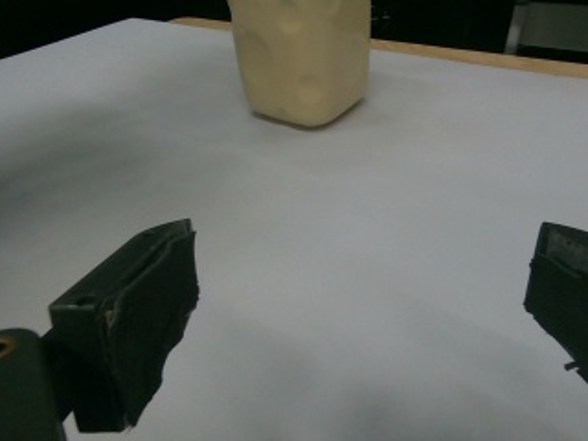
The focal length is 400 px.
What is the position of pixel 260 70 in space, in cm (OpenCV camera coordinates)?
(-2.4, -10.9, 29.2)

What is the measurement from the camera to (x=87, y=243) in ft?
0.756

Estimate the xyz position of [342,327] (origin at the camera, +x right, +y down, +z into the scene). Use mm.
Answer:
(21, 46, 170)

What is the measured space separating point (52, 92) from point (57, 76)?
5.1 centimetres

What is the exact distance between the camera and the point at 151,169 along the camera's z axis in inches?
11.18

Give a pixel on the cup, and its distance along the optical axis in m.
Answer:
(305, 61), 0.265 m

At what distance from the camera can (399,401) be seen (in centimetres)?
14.3

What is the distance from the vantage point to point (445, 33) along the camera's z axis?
1.597 meters

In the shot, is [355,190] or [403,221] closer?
[403,221]

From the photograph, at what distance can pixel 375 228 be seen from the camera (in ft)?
0.703

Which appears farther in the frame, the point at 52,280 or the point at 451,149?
the point at 451,149

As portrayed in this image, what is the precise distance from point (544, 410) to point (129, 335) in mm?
142

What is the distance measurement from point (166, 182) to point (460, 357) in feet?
0.674

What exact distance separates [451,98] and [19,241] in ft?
1.062

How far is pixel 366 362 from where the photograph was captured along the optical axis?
0.514 ft

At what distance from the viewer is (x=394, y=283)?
0.185 metres

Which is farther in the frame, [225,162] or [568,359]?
[225,162]

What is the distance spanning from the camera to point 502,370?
5.78 inches
